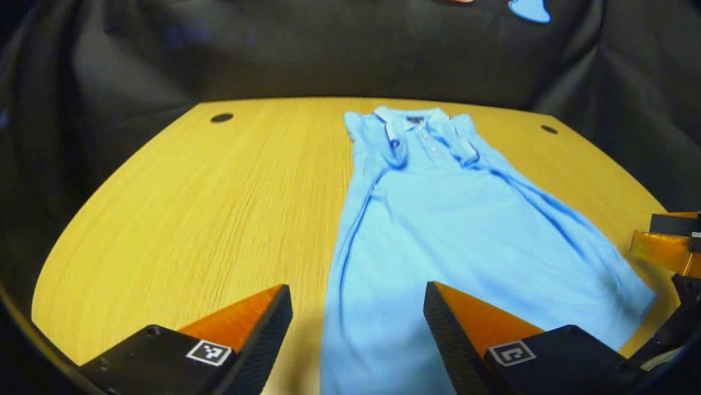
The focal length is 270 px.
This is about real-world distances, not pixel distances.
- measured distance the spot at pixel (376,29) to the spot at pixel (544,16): 20 in
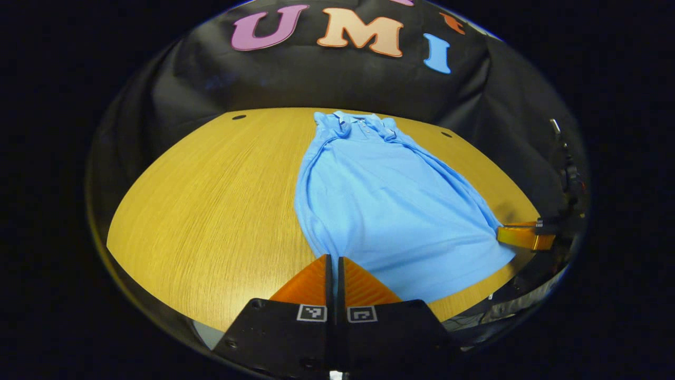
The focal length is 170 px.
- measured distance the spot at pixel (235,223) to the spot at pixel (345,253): 5 in
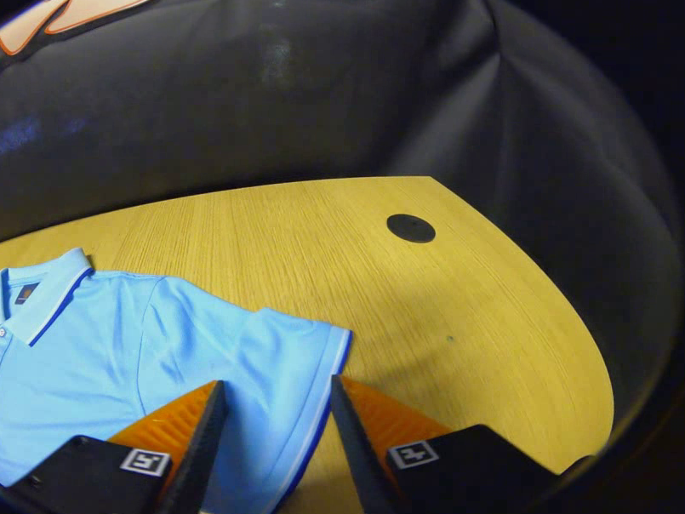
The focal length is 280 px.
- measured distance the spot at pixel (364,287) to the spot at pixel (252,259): 4 in
